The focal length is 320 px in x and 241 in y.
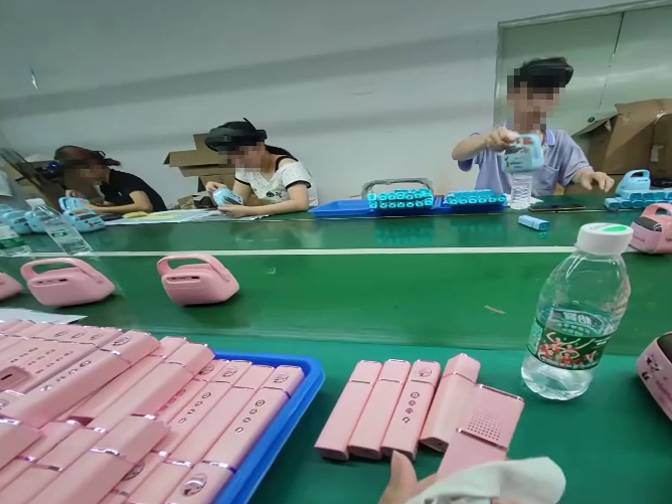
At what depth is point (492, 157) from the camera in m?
1.24

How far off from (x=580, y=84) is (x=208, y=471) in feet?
12.13

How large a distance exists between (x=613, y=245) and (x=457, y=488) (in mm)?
213

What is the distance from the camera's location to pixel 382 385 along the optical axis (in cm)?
30.0

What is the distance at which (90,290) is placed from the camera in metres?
0.73

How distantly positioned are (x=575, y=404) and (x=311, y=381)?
0.882 ft

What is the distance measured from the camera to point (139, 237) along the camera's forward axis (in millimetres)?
1740

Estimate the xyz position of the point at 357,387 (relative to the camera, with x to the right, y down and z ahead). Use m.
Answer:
(0.022, 0.184, 0.305)

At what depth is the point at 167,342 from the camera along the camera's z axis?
38.8 cm

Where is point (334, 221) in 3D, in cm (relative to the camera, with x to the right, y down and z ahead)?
(0.7, -15.3, 131.5)

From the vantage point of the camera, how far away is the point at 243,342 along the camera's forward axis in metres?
0.48

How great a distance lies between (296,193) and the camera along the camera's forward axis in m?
1.52

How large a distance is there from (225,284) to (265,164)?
1.10 m

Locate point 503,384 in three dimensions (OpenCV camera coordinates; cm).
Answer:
(18.2, 19.4, 29.5)

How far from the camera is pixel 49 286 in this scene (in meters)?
0.71

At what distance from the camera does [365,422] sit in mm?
262

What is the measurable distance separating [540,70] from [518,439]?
4.174ft

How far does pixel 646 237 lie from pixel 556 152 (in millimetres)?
875
